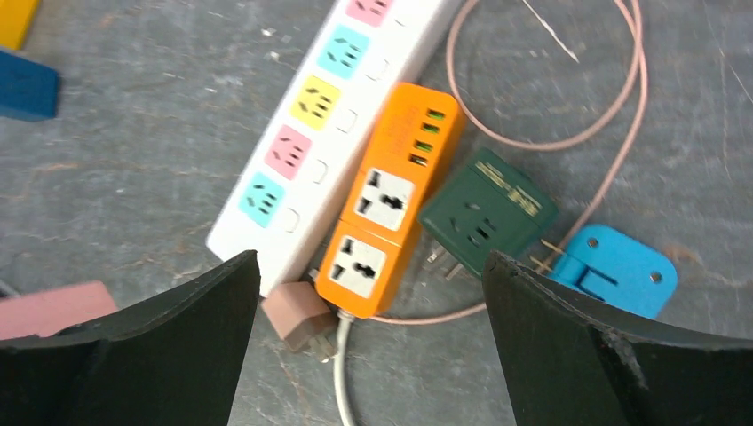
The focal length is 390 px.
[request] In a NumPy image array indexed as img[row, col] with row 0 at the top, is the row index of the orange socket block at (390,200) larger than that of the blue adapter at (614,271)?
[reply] No
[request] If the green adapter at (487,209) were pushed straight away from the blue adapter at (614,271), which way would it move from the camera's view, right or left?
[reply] Left
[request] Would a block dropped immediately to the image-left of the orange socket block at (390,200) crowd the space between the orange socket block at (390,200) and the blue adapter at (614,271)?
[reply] No
